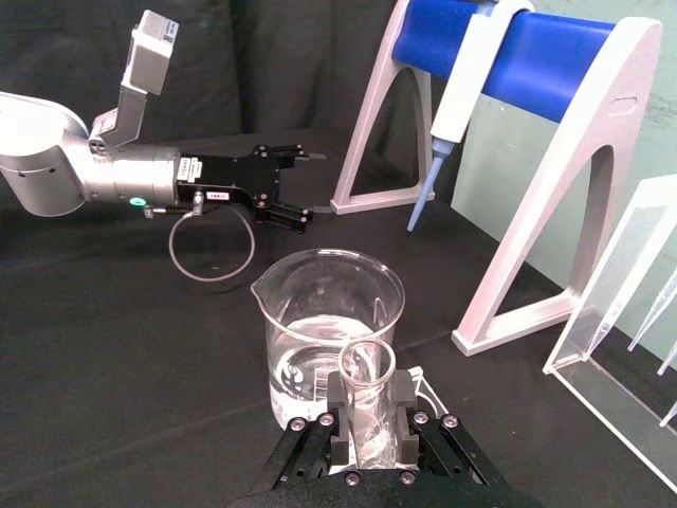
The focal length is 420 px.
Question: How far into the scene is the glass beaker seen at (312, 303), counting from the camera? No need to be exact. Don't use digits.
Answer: thirty-three centimetres

